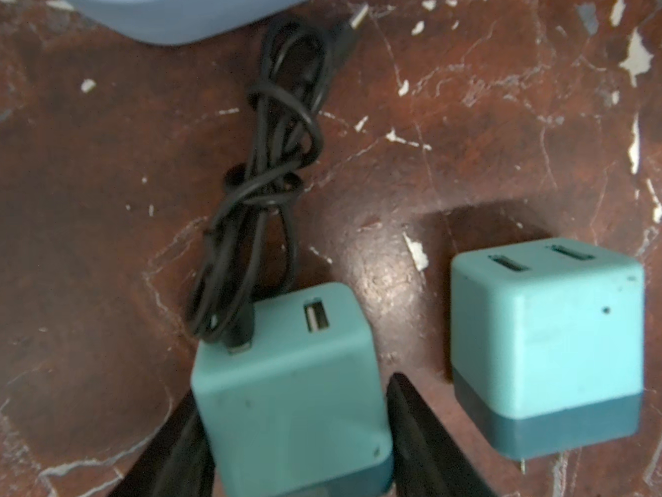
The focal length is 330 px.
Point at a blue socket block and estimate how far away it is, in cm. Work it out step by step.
Location: (293, 408)
Opposite edges: (202, 421), (381, 386)
Size in pixels = sqrt((381 - 202)^2 + (421 - 386)^2) = 182 px
Physical size: about 3.9 cm
Depth = focal length * physical size / size in pixels = 330 * 3.9 / 182 = 7.1 cm
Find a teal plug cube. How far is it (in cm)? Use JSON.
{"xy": [548, 300], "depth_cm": 7.8}
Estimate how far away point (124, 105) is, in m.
0.083
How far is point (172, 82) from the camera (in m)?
0.084
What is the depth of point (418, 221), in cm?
9.8
